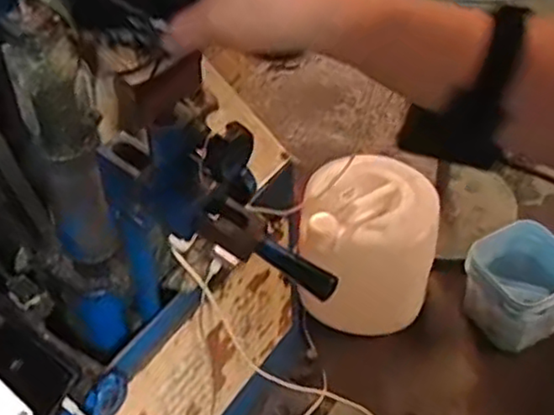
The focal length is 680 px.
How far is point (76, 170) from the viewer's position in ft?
2.608

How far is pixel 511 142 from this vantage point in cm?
43.4

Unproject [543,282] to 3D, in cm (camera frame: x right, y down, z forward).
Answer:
(61.3, 17.3, 153.8)

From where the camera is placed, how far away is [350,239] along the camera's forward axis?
4.614ft

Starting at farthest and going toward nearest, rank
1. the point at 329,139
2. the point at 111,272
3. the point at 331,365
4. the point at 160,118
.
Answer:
the point at 329,139 > the point at 331,365 > the point at 111,272 > the point at 160,118

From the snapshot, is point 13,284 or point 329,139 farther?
point 329,139

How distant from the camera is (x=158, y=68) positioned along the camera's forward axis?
539 millimetres

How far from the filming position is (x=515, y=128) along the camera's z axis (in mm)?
425

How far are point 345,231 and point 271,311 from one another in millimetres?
280

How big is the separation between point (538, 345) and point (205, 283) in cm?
96.3

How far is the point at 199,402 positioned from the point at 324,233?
1.566 ft

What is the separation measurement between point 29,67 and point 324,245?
2.802ft

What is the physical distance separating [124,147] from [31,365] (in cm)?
34.6

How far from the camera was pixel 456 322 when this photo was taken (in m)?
1.629

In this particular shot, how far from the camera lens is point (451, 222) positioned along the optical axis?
1747mm

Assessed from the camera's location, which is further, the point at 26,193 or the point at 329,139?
the point at 329,139

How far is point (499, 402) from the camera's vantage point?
1.476 metres

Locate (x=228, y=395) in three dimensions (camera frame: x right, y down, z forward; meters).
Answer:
(-0.084, 0.326, 1.180)

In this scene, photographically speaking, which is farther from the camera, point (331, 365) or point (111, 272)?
point (331, 365)

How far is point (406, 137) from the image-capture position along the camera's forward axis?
47.0 centimetres

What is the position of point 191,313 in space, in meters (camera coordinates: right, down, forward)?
(-0.122, 0.151, 0.969)

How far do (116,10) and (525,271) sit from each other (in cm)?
130.2

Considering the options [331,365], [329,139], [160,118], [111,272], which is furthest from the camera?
[329,139]
